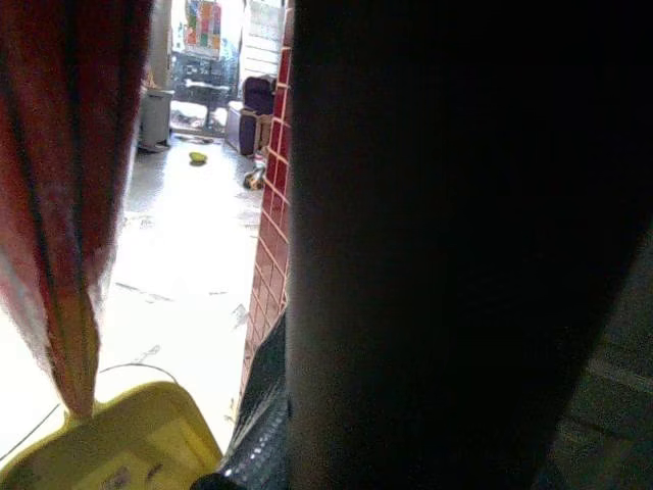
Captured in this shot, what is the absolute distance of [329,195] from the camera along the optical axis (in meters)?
0.07

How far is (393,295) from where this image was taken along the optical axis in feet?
0.23

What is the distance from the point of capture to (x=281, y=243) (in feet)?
1.90

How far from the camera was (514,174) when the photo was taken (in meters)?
0.06

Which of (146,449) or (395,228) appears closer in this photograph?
(395,228)

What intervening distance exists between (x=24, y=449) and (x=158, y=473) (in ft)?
0.61

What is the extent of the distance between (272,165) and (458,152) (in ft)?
1.77

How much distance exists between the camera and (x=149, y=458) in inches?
21.83

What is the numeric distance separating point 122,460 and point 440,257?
617 mm

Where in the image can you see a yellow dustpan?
(123,440)

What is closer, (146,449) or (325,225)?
(325,225)

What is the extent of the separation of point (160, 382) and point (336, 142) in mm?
535

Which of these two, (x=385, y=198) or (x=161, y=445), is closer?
(x=385, y=198)

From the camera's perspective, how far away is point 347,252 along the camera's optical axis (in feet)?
0.23

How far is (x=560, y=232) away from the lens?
0.06 m

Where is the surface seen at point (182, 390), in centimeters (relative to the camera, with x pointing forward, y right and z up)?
(53.9, -18.7, -19.7)

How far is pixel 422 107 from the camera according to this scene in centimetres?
6.1

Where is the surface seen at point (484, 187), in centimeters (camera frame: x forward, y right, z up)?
(6.2, 2.4, 0.8)
